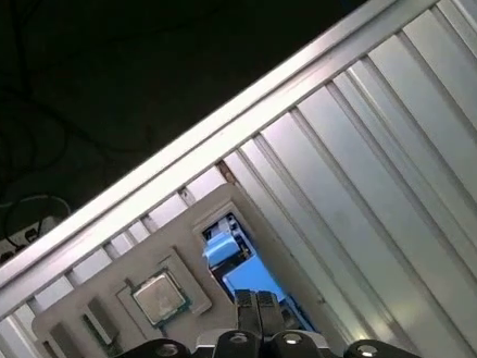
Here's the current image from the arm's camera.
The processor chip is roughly 3 centimetres across.
